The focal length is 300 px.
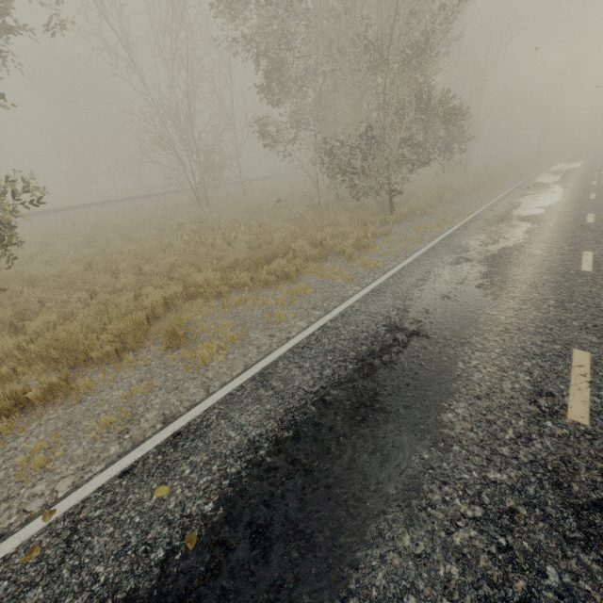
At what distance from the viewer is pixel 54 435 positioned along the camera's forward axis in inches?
151

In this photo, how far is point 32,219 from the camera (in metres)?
21.6

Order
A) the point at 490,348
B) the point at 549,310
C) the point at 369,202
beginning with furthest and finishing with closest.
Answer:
the point at 369,202, the point at 549,310, the point at 490,348

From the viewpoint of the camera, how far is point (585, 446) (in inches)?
113

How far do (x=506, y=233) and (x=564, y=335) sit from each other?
20.7ft

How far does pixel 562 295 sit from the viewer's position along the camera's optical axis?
555cm

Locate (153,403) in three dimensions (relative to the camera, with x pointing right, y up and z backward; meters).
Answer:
(-2.11, -1.45, -4.29)

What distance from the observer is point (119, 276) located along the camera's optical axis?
9398 millimetres

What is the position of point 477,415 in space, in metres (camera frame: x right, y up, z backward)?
(1.93, -1.25, -3.31)

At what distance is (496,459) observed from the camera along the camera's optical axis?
283 centimetres

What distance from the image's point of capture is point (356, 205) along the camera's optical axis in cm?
1512

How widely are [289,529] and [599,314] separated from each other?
18.8ft

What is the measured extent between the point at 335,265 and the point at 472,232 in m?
5.03

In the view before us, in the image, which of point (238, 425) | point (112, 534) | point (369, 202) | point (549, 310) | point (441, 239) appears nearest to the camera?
point (112, 534)

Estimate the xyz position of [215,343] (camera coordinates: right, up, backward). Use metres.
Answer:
(-1.52, -0.74, -5.33)

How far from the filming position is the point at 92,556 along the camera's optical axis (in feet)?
8.05

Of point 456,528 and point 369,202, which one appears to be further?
point 369,202

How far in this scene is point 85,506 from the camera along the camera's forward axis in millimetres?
2865

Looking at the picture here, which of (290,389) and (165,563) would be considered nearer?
(165,563)

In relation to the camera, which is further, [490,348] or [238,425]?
[490,348]

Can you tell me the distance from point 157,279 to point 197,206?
15.5 metres
